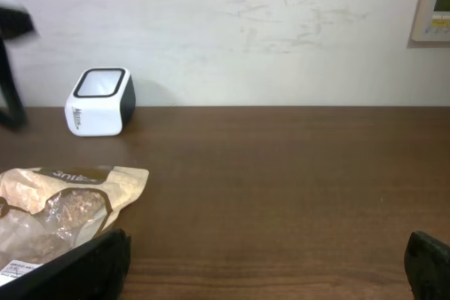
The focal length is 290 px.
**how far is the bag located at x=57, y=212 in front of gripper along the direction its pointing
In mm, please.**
162 mm.

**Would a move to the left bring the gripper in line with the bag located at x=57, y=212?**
Yes.

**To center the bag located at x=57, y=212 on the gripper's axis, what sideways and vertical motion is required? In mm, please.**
Left 216 mm / down 120 mm.

